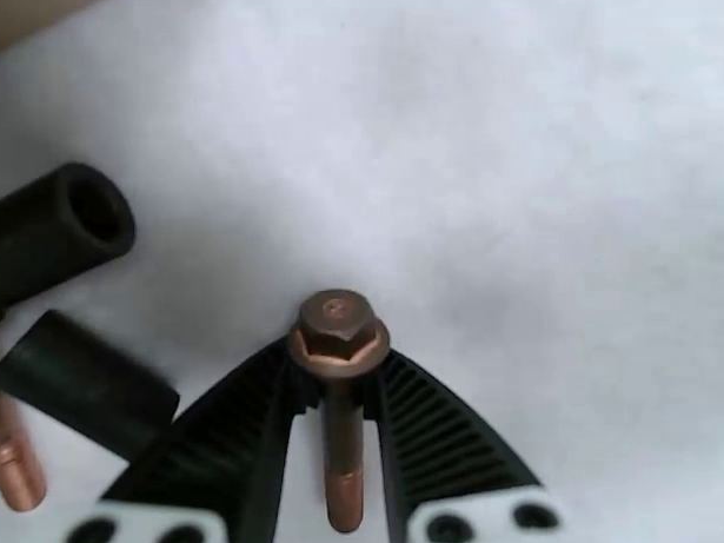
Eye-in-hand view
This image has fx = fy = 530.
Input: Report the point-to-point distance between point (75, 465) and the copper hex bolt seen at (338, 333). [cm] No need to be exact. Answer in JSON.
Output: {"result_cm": 9}
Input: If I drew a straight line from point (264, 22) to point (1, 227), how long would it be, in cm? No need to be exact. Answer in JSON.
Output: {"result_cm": 6}
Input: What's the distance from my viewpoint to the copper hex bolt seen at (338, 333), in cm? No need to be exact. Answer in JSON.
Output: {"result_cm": 11}
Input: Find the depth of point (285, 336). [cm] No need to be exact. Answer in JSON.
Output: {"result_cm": 12}
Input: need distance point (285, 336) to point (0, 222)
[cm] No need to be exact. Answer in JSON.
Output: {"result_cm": 6}
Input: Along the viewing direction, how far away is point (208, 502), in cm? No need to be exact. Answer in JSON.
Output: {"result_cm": 8}
